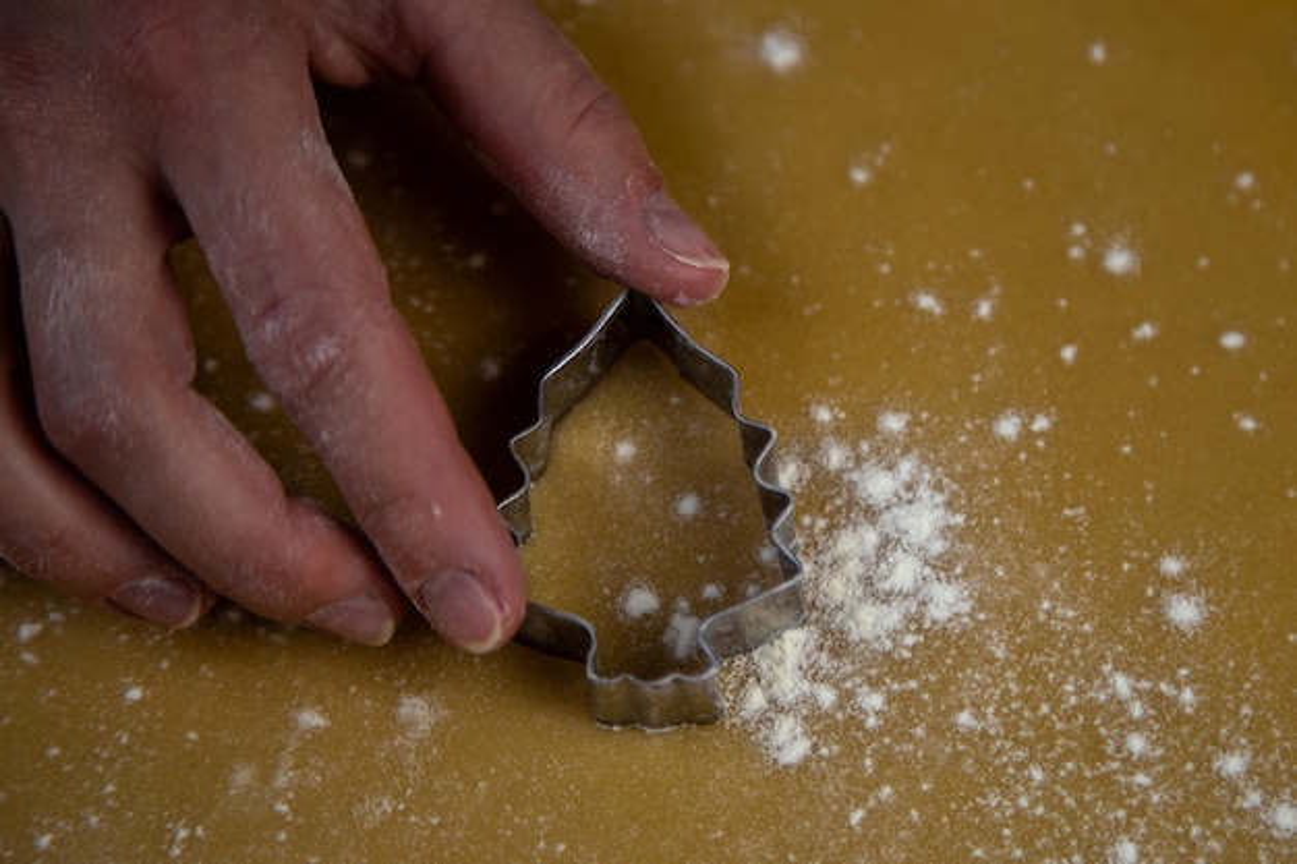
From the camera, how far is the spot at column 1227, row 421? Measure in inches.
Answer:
about 11.8 in
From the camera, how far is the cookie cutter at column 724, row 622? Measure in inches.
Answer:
about 10.7 in
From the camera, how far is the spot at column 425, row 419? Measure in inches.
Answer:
about 10.3 in
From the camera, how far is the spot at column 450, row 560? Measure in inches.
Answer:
about 10.3 in
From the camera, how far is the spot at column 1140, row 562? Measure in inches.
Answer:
about 11.4 in
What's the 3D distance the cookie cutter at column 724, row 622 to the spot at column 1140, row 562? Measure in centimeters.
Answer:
about 6.2 cm
